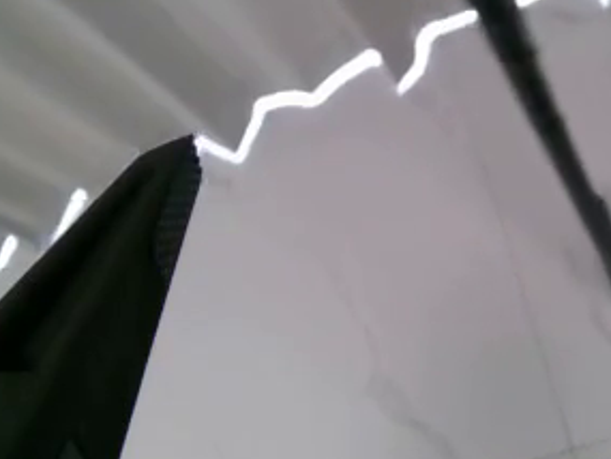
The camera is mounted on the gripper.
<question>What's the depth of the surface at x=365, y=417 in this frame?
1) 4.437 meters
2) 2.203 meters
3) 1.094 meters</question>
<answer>3</answer>
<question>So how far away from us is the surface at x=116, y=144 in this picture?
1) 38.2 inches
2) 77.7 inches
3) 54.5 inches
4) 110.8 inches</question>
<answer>3</answer>
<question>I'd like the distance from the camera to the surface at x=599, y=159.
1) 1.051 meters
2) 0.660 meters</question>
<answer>1</answer>
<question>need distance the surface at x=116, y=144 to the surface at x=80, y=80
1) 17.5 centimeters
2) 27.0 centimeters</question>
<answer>1</answer>
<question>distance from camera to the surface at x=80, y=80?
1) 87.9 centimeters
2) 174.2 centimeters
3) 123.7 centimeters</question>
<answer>3</answer>
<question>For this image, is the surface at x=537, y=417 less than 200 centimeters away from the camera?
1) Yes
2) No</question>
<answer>1</answer>
